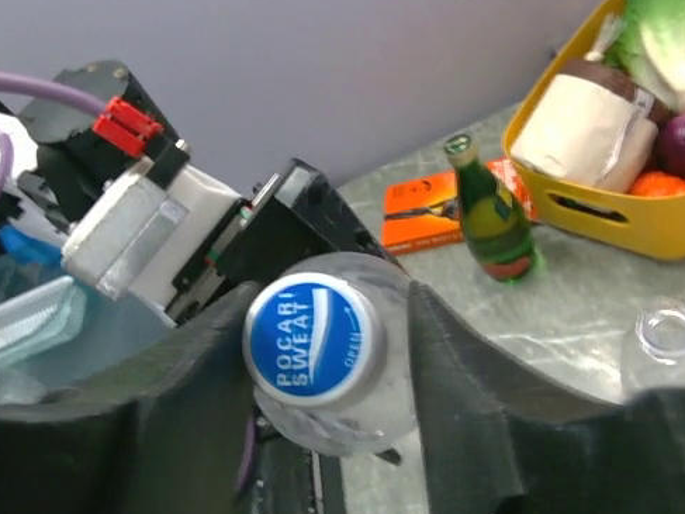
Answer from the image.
> Tell me the distance from the viewpoint to the surface at x=191, y=55. Give it in meters. Format: JSON
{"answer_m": 0.694}
> How far does the camera sit from the surface at x=184, y=341 (meters)? Format: JSON
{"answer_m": 0.101}
> What distance separates the surface at x=335, y=287 from the camera (meters)? Format: JSON
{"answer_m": 0.120}
